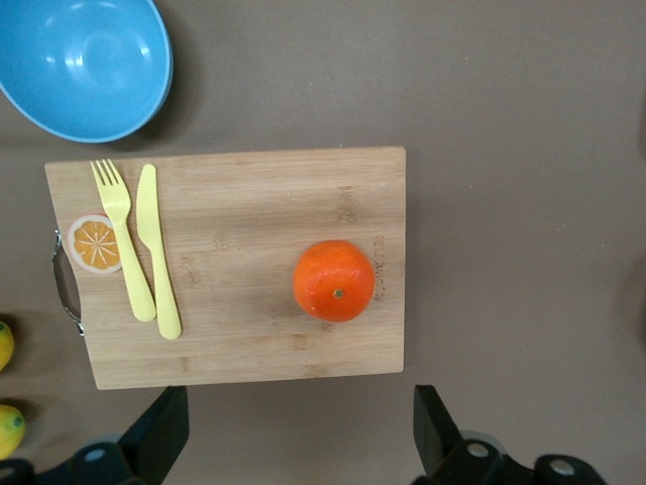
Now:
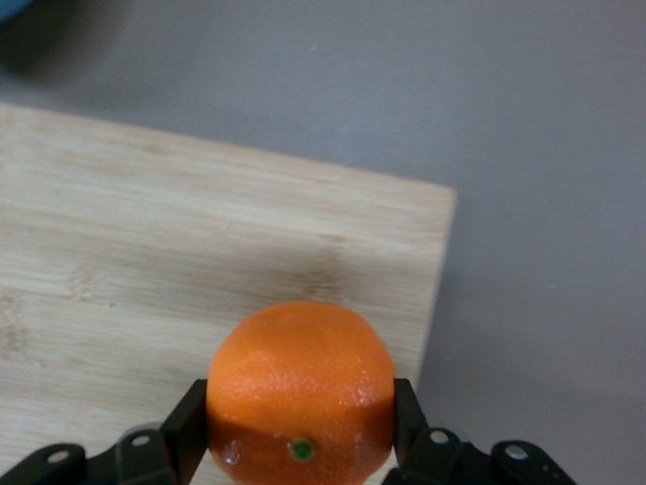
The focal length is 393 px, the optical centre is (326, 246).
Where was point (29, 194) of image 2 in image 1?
[183, 201]
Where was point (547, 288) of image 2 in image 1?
[468, 188]
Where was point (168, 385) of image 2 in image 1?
[276, 284]
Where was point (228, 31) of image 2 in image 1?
[262, 86]
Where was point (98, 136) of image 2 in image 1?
[210, 163]
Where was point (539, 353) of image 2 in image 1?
[471, 224]
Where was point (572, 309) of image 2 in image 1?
[485, 196]
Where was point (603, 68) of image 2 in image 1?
[476, 56]
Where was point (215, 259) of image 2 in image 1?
[286, 213]
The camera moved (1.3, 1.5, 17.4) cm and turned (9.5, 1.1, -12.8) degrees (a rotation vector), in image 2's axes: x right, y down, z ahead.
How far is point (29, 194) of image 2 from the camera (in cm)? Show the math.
Match in image 1: (183, 201)
Lens distortion: small
With the camera's turn undone = (183, 201) rotated by (-9.5, -1.1, 12.8) degrees = (182, 235)
Disparity in x = 182 - 29 = 153 px
Pixels from centre = 182 - 326 = -144 px
Depth = (focal length · move right - pixels from centre · move ahead) / disparity = (393 · 1.3 - (-144) · 17.4) / 153 = (510.9 - (-2505.6)) / 153 = 3016.5 / 153 = 19.7 cm
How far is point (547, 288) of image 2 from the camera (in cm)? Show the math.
Match in image 1: (468, 188)
Lens distortion: small
With the camera's turn undone = (468, 188) rotated by (-9.5, -1.1, 12.8) degrees = (461, 285)
Disparity in x = 461 - 547 = -86 px
Pixels from centre = 461 - 326 = 135 px
Depth = (focal length · move right - pixels from centre · move ahead) / disparity = (393 · 1.3 - 135 · 17.4) / (-86) = (510.9 - 2349) / (-86) = -1838.1 / (-86) = 21.4 cm
